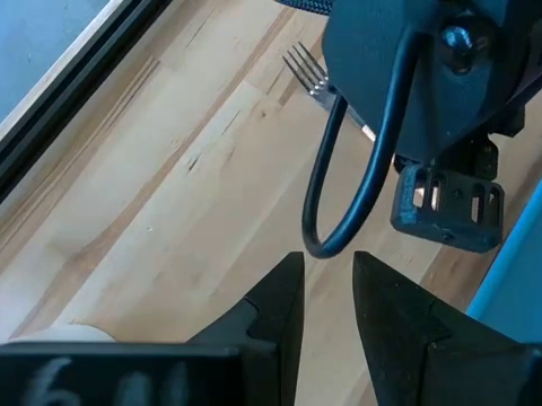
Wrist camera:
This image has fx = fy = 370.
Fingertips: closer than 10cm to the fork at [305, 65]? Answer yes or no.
no
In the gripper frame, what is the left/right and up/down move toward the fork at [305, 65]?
0.6cm left; 6.2cm up
